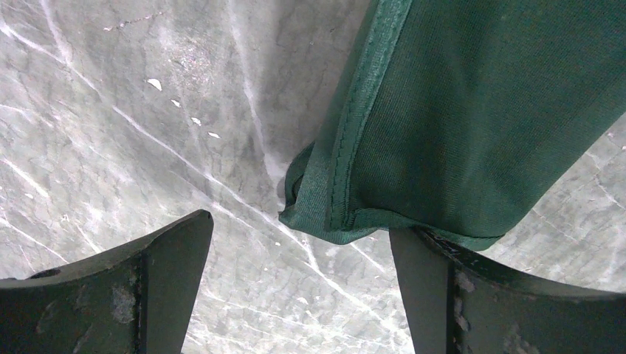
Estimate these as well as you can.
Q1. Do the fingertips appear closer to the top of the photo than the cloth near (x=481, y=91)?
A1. no

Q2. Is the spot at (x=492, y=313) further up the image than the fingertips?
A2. no

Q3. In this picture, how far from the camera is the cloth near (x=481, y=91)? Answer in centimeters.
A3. 9.4

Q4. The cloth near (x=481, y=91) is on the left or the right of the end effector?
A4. right

